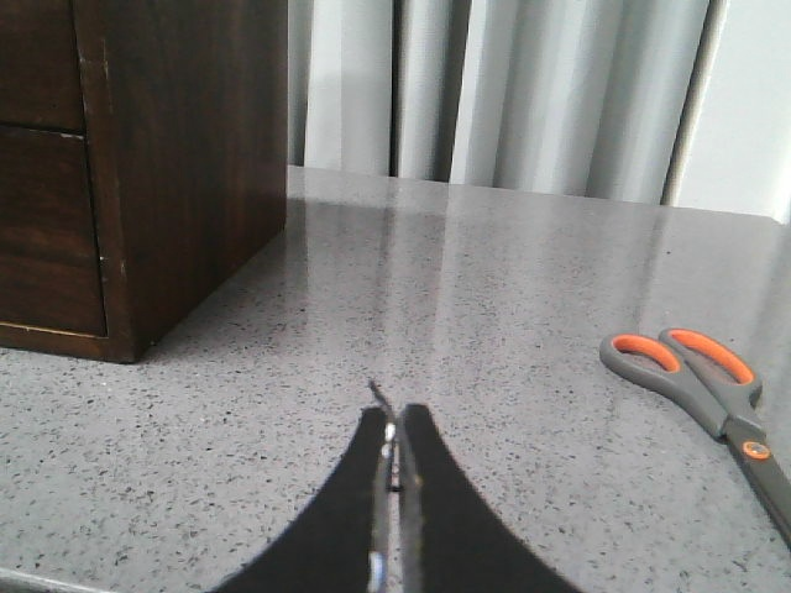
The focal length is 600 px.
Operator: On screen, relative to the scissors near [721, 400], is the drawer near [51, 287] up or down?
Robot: Up
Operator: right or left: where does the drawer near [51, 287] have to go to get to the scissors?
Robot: Right
